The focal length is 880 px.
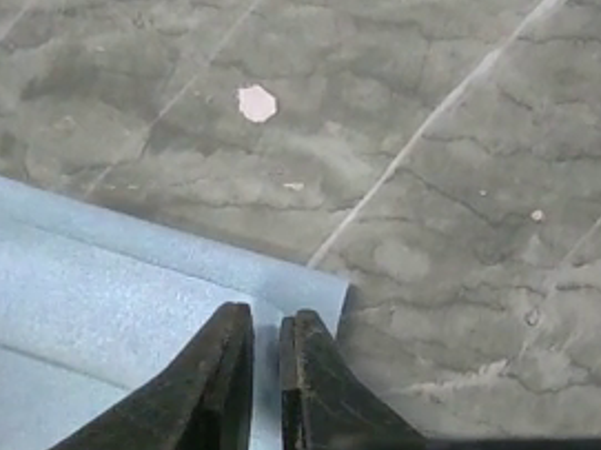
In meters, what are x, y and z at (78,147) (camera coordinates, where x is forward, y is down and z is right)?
(0.170, -0.015, -0.043)

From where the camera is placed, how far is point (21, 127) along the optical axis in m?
0.172

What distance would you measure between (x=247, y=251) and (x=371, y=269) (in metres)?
0.023

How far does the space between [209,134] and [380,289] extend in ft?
0.143

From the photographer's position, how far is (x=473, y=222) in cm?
15.8

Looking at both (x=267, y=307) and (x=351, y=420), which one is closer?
(x=351, y=420)

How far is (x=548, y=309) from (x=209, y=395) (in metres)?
0.075

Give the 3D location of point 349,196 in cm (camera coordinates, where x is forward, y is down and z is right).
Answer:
(16.2, -0.5, 0.9)

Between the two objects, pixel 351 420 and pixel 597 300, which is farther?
pixel 597 300

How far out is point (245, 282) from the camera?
0.162m

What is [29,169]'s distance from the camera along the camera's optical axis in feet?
0.566

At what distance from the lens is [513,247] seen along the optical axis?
6.18 inches

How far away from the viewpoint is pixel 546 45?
15.5 centimetres

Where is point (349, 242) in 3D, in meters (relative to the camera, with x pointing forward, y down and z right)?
(0.162, 0.003, 0.009)

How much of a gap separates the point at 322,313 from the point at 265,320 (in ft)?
0.036

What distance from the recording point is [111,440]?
89mm

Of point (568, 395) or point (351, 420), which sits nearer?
point (351, 420)

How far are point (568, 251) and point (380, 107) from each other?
0.043 m

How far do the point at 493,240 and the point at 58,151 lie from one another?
0.280 ft

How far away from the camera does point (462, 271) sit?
159mm

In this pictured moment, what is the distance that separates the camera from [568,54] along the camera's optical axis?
0.507 ft
